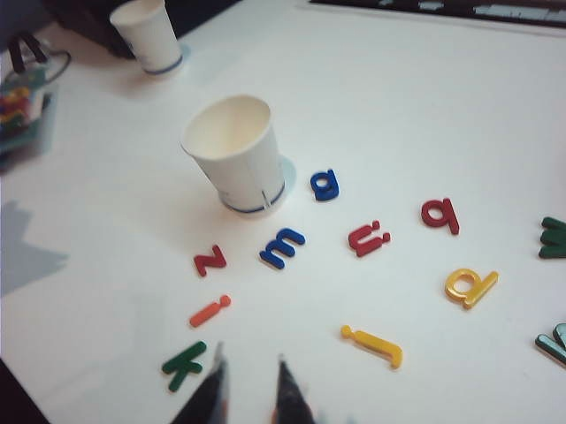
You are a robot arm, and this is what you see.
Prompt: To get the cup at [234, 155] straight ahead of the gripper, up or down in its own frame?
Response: Down.

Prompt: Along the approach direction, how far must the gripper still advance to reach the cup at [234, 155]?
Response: 19.3 cm.

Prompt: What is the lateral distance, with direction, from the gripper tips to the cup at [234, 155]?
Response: 3.2 cm to the left.

